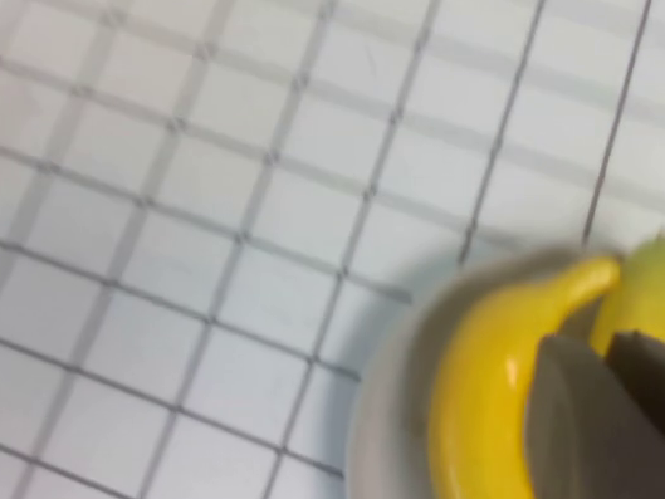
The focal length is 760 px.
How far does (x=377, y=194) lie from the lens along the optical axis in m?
0.357

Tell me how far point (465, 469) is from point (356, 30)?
215 millimetres

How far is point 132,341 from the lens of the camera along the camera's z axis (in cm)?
33.5

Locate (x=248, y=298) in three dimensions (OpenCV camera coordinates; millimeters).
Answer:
(-38, 22, 342)

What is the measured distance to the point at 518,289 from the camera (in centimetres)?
31.1

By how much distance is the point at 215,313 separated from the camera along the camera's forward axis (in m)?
0.339

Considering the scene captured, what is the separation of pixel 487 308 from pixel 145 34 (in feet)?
0.699

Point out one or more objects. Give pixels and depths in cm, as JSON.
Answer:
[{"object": "grey plate", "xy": [382, 439], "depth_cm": 32.1}, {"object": "bananas", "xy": [483, 401], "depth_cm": 28.9}]

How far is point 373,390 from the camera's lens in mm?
320

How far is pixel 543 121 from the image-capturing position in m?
0.367

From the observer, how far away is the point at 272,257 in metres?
0.347

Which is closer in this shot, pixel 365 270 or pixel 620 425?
pixel 620 425

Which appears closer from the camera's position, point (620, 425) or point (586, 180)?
point (620, 425)

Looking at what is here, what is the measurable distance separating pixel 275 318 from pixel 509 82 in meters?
0.161

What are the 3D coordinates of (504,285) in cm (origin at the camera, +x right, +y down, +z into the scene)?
(7.5, 1.6, 33.5)

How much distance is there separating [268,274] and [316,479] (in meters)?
0.091

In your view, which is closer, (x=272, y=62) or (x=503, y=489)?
(x=503, y=489)

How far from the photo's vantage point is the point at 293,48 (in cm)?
37.6
